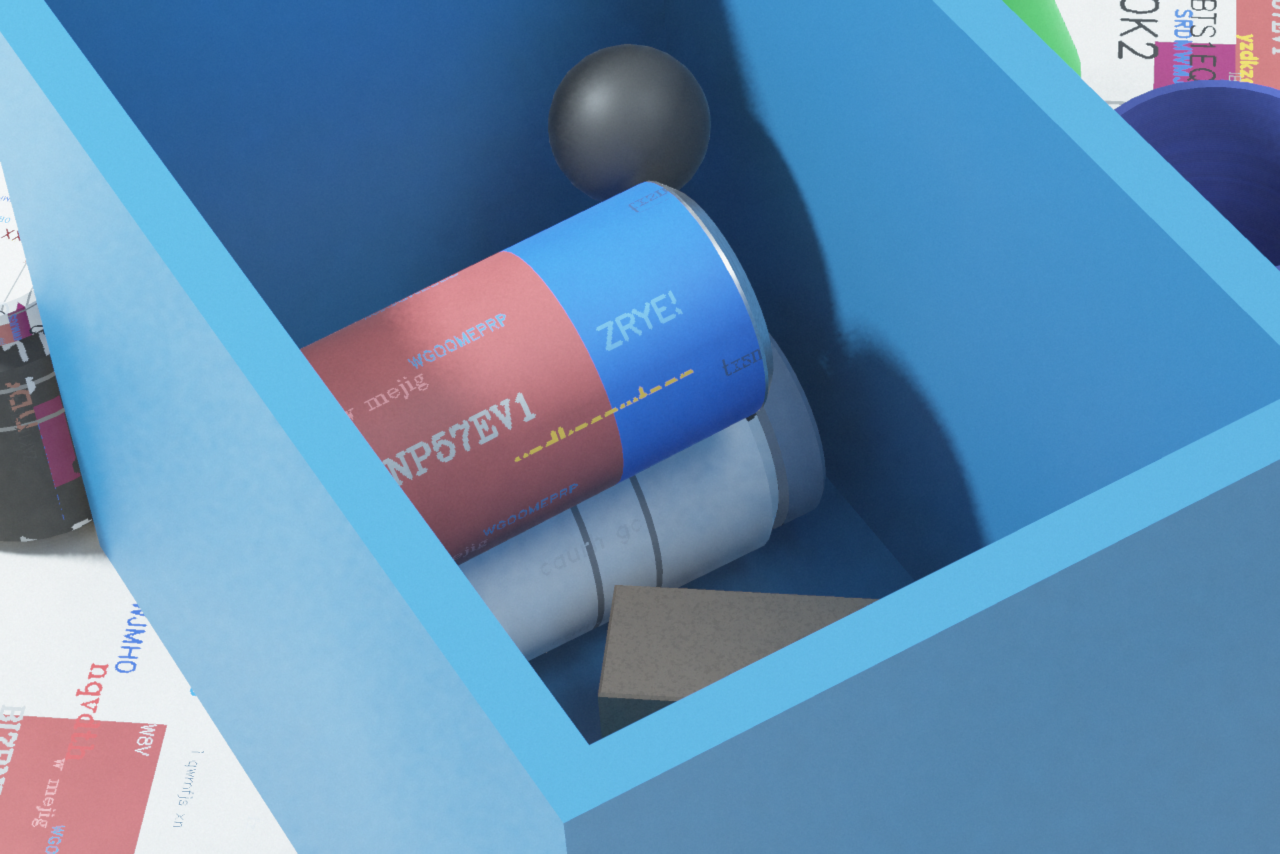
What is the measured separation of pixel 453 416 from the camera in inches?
33.48

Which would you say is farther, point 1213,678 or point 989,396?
point 989,396

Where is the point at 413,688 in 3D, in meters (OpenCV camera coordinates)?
(-0.047, 0.054, 0.725)

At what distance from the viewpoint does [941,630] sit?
687 mm

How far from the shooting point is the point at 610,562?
0.926m

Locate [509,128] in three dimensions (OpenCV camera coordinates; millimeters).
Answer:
(-36, -82, 961)

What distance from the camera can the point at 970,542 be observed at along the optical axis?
3.044ft

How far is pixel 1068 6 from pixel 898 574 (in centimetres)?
24.7

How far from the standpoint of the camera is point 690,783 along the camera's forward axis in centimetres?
67.5

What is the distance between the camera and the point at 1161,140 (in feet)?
3.260

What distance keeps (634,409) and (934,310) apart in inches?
3.21

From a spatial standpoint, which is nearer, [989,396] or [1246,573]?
[1246,573]

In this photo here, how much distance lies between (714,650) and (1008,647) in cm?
21.0

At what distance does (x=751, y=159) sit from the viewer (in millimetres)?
952

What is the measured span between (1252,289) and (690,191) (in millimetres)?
286

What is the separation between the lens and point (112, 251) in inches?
31.96

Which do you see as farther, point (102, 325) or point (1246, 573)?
point (102, 325)

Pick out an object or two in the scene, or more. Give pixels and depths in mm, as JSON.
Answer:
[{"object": "ball", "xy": [628, 121], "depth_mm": 902}]
